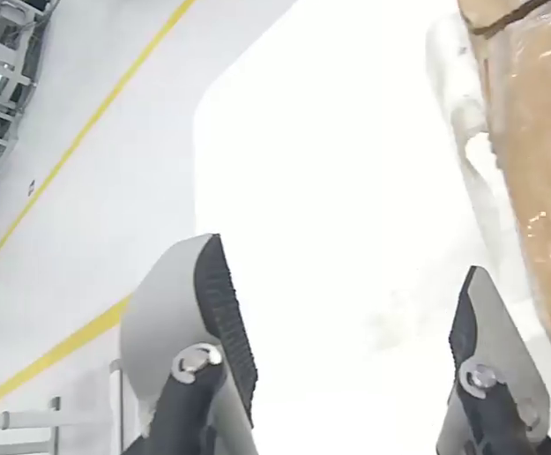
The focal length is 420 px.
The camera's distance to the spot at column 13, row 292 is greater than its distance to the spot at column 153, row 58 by 0.91m.
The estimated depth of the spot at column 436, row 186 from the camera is 0.30m.
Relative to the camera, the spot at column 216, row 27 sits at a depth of 2.04m.
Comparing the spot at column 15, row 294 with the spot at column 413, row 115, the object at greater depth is the spot at column 15, row 294.
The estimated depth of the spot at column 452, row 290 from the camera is 0.27m.
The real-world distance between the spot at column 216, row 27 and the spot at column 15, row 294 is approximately 2.52m.
